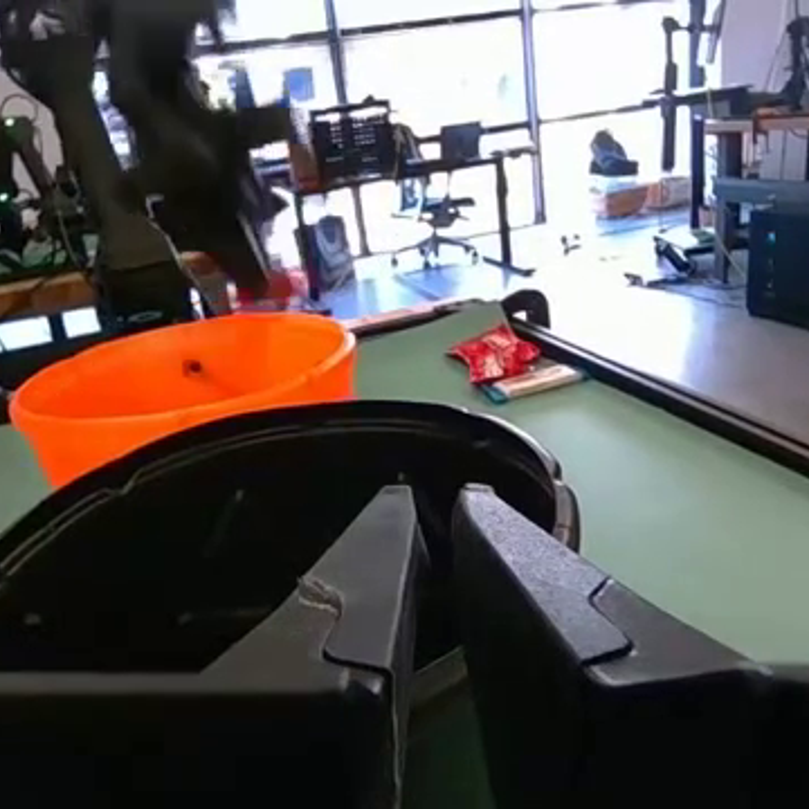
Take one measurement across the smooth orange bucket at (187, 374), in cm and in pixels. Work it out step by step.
Real span ≈ 17.4 cm
Edge pixels: (22, 433), (349, 334)
Apparent span = sqrt((349 - 22)^2 + (433 - 334)^2) = 342 px
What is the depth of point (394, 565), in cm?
7.8
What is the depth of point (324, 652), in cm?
6.1
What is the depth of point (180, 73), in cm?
47.1
